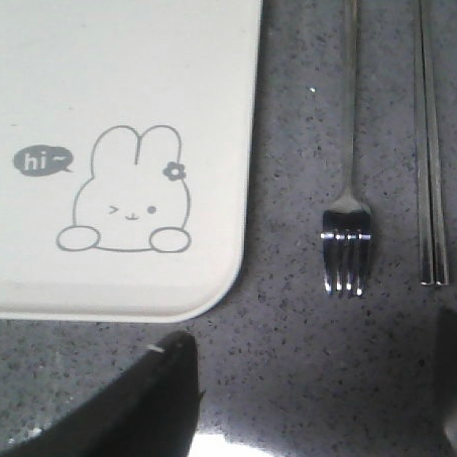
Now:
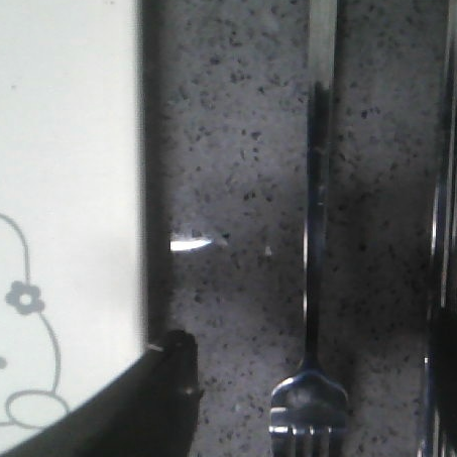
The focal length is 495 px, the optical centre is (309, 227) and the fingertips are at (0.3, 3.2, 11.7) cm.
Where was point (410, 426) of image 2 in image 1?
[413, 254]
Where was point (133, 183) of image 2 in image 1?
[248, 98]
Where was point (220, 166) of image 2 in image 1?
[293, 104]
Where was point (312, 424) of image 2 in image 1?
[349, 230]
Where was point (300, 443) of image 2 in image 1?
[341, 246]
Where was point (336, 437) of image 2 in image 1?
[364, 242]
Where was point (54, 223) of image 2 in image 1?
[198, 130]
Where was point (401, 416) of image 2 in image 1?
[406, 247]
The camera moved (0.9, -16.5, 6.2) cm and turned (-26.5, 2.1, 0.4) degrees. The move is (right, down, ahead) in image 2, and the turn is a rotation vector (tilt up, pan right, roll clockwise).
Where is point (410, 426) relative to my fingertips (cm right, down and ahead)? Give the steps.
Match in image 1: (413, 254)
Lens distortion: small
Without the rotation = (413, 254) rotated by (26.5, -2.1, -0.4) degrees = (401, 13)
Disparity in y = 13 - 426 = -413 px
Pixels from centre = 13 - 227 = -214 px
Depth = (focal length * move down - pixels from centre * move ahead) / disparity = (495 * (-16.5) - (-214) * 6.2) / (-413) = (-8167.5 - (-1326.8)) / (-413) = -6840.7 / (-413) = 16.6 cm
Right of the camera = (x - centre x) * depth / focal length = (410 - 309) * 16.6 / 495 = 3.4 cm
Down from the camera = (y - centre y) * depth / focal length = (426 - 227) * 16.6 / 495 = 6.7 cm
Offset = (right, down, depth) - fingertips = (3.4, 6.7, 16.6) - (0.3, 3.2, 11.7) = (3.1, 3.5, 4.9) cm
If I closed now, would that point be between the fingertips? no
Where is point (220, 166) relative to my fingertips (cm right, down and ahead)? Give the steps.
Match in image 1: (293, 104)
Lens distortion: small
Without the rotation = (293, 104) rotated by (26.5, -2.1, -0.4) degrees = (265, -196)
Disparity in y = -196 - 166 = -362 px
Pixels from centre = -196 - 227 = -423 px
Depth = (focal length * move down - pixels from centre * move ahead) / disparity = (495 * (-16.5) - (-423) * 6.2) / (-362) = (-8167.5 - (-2622.6)) / (-362) = -5544.9 / (-362) = 15.3 cm
Right of the camera = (x - centre x) * depth / focal length = (220 - 309) * 15.3 / 495 = -2.8 cm
Down from the camera = (y - centre y) * depth / focal length = (166 - 227) * 15.3 / 495 = -1.9 cm
Offset = (right, down, depth) - fingertips = (-2.8, -1.9, 15.3) - (0.3, 3.2, 11.7) = (-3.1, -5.1, 3.6) cm
If I closed now, would that point be between the fingertips? no
